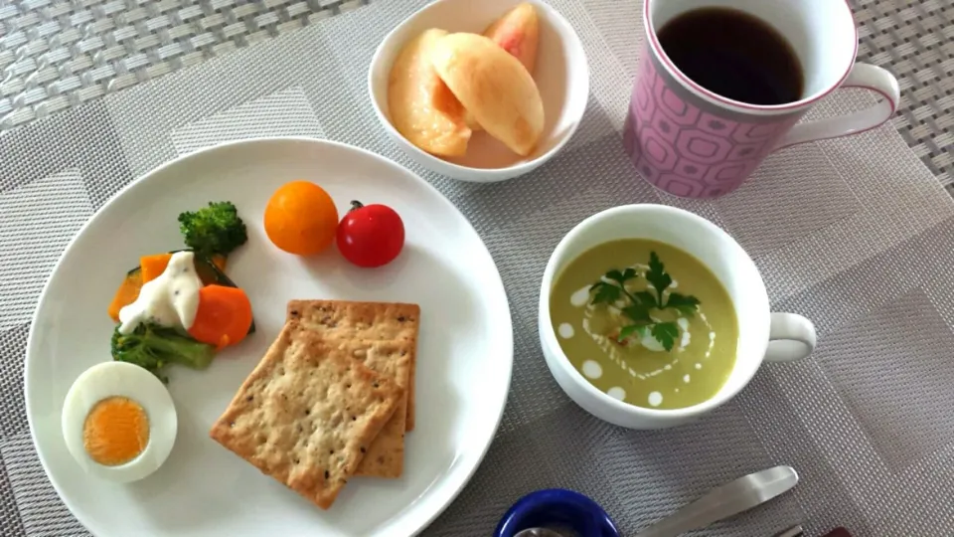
Ignore everything else; how wide is the peach slice at pixel (425, 100), in cm? Digits only. -> 3.3
Estimate how far from the lens the square cracker at pixel (306, 414) is. Give it in cm. Digits only. -> 48.5
Looking at the picture, what's the actual width of the white bowl at pixel (727, 273), in cm? Digits only. -> 9.9
is the parsley garnish thinner than 2 centimetres across -> No.
Give me the width of the square cracker at pixel (306, 414), please. Give it in cm. Digits only. -> 7.3
Depth reading at the peach slice at pixel (425, 100), in cm? Digits only. -> 53.9
